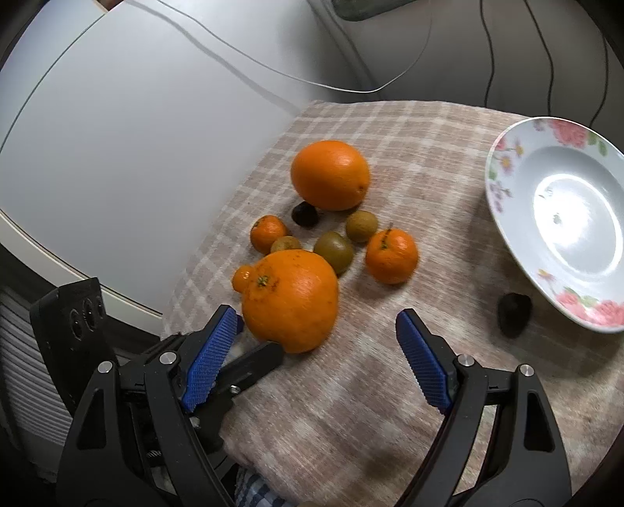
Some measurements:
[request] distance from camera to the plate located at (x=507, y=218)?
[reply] 112 millimetres.
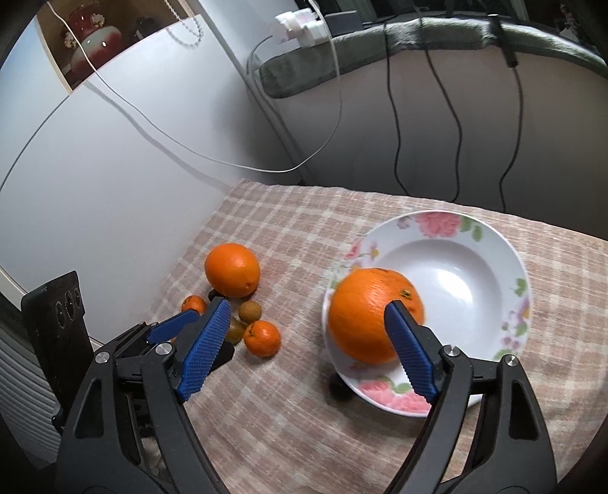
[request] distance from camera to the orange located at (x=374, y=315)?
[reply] 135 millimetres.
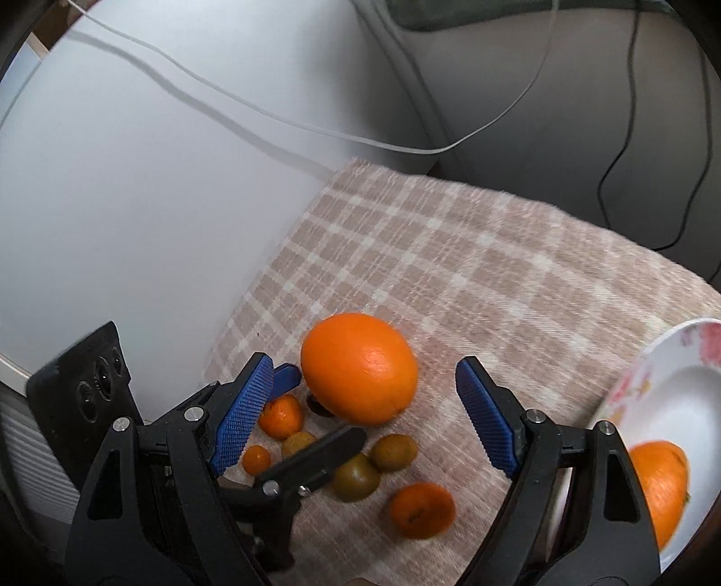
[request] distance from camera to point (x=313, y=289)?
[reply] 259 millimetres.
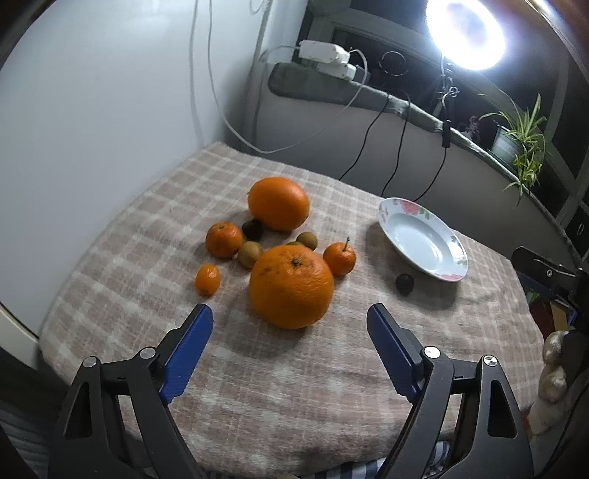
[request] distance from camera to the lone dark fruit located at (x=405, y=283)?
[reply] 249 millimetres.
